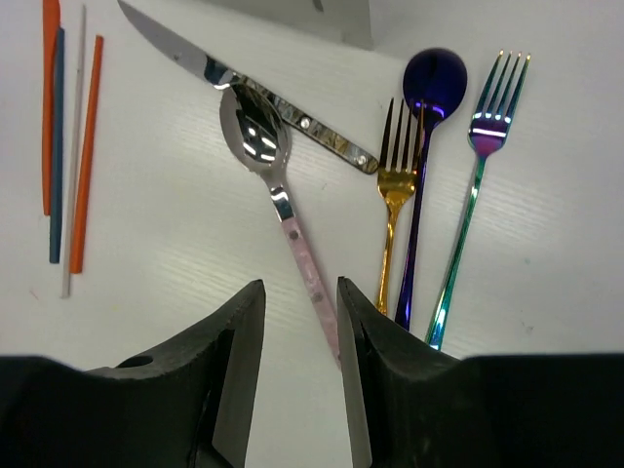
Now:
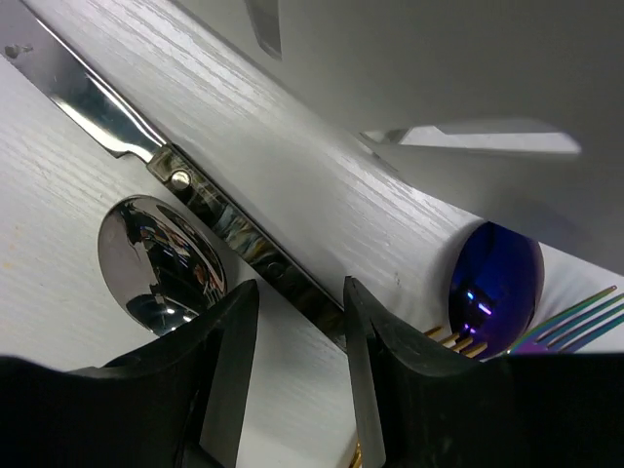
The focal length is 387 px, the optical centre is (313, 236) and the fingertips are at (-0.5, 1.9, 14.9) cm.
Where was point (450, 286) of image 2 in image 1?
[408, 99]
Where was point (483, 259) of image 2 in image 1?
[423, 79]
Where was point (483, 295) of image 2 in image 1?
[434, 102]
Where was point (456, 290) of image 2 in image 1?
[413, 102]
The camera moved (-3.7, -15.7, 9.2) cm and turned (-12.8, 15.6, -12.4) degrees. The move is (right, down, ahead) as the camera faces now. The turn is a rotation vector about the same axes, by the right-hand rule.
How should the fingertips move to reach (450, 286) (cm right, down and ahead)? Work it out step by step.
In image 1: (408, 99)
Lens distortion: small
Without the rotation = (408, 99) rotated by (12.8, -15.6, 12.4) degrees = (344, 15)
Disparity in y = 15 - 286 = -271 px
Pixels from centre = 15 - 236 = -221 px
Depth = (focal length · move down - pixels from centre · move ahead) / disparity = (387 · (-15.7) - (-221) · 9.2) / (-271) = (-6075.9 - (-2033.2)) / (-271) = -4042.7 / (-271) = 14.9 cm
Right of the camera = (x - centre x) · depth / focal length = (450 - 313) · 14.9 / 387 = 5.3 cm
Down from the camera = (y - centre y) · depth / focal length = (286 - 236) · 14.9 / 387 = 1.9 cm
Offset = (right, down, depth) - fingertips = (5.3, 1.9, 14.9) - (-0.5, 1.9, 14.9) = (5.8, 0.0, 0.0) cm
Between the fingers? no
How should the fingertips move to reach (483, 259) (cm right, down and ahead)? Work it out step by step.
In image 1: (423, 79)
Lens distortion: small
Without the rotation = (423, 79) rotated by (12.8, -15.6, 12.4) degrees = (364, -2)
Disparity in y = -2 - 259 = -261 px
Pixels from centre = -2 - 236 = -238 px
Depth = (focal length · move down - pixels from centre · move ahead) / disparity = (387 · (-15.7) - (-238) · 9.2) / (-261) = (-6075.9 - (-2189.6)) / (-261) = -3886.3 / (-261) = 14.9 cm
Right of the camera = (x - centre x) · depth / focal length = (483 - 313) · 14.9 / 387 = 6.5 cm
Down from the camera = (y - centre y) · depth / focal length = (259 - 236) · 14.9 / 387 = 0.9 cm
Offset = (right, down, depth) - fingertips = (6.5, 0.9, 14.9) - (-0.5, 1.9, 14.9) = (7.0, -1.0, 0.0) cm
Between the fingers? no
